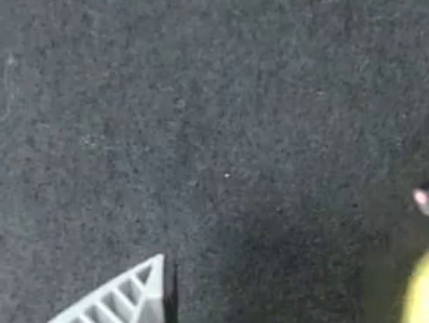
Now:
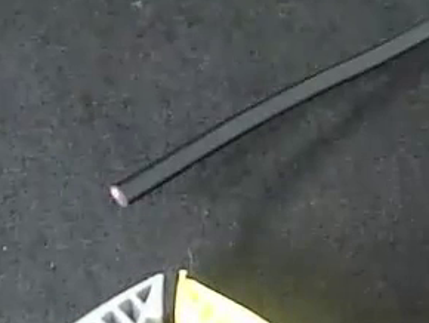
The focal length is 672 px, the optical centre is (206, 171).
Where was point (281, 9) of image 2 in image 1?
out of view
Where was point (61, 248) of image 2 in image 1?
[290, 188]
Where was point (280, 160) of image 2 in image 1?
out of view
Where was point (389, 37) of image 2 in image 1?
out of view
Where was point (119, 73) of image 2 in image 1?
out of view
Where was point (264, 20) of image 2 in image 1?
out of view
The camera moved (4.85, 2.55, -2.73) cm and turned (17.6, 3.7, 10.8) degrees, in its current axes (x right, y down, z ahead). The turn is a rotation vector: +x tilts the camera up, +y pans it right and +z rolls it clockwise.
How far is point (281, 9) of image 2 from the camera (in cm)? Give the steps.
Same point in image 1: out of view, so can't triangulate
Depth ≈ 18.3 cm
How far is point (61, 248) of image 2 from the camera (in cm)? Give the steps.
Same point in image 1: (290, 188)
Lens distortion: small
Corrected for the turn = (290, 188) rotated by (-17.6, -3.7, -10.8) degrees = (271, 388)
Shift in x = 271 − 61 = 210 px
Pixels from centre = 271 − 206 = 65 px
Depth = (focal length × move right − pixels from centre × move ahead) ÷ shift = (672 × 4.85 − 65 × (-2.73)) ÷ 210 = (3259.2 − (-177.45)) ÷ 210 = 3436.65 ÷ 210 = 16.4 cm
